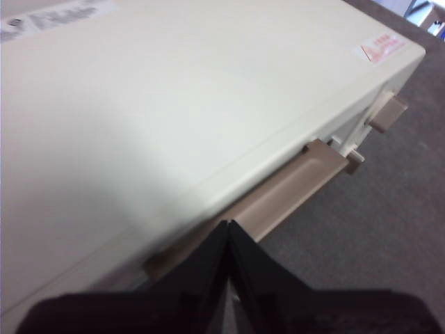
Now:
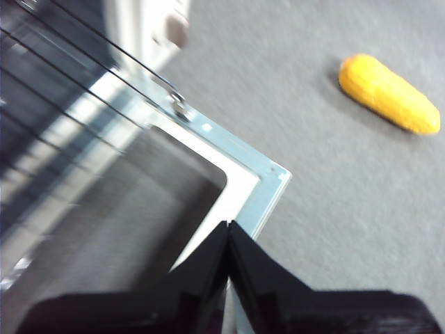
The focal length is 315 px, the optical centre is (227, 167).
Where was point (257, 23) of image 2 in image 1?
[398, 158]
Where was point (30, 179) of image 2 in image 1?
hidden
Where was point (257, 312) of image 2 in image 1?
on the gripper
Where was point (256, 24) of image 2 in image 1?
[397, 158]
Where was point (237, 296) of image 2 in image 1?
on the gripper
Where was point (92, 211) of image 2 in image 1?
hidden
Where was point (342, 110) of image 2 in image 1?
out of view
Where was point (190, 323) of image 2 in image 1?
on the gripper
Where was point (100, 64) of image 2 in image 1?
hidden
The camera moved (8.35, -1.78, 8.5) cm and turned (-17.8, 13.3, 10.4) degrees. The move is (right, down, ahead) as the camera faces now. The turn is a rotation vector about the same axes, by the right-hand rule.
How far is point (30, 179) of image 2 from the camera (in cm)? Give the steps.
In image 1: hidden, so can't triangulate
Estimated depth ≈ 24.1 cm
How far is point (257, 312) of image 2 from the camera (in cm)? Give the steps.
In image 1: it moves with the camera, so can't triangulate
Estimated depth ≈ 7.1 cm
